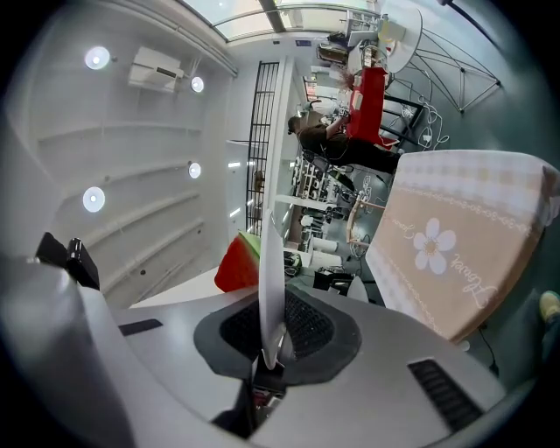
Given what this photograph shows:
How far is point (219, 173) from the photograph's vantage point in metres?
5.64

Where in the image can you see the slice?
(236, 262)

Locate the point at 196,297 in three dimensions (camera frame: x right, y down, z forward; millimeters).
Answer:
(-1640, 1486, 2084)

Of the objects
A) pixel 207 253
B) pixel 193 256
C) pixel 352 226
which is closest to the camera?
pixel 352 226

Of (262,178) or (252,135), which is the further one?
(262,178)

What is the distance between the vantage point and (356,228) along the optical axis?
246.5 cm

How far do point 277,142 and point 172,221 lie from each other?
5.39 m

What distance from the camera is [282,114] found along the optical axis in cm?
382.2

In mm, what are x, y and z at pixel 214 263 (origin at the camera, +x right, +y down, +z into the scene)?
(-4209, 2765, 7612)

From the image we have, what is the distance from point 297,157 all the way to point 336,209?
2.43 meters

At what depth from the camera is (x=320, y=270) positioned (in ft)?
8.79

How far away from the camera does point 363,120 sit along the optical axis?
3.014 feet

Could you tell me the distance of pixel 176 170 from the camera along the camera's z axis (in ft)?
14.34

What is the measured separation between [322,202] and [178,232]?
6.31 metres

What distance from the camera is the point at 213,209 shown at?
6.48m

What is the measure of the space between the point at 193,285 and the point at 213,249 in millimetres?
5571

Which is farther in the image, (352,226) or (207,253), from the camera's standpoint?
(207,253)

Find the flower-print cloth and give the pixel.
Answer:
(455, 236)

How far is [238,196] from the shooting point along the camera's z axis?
808.2 cm
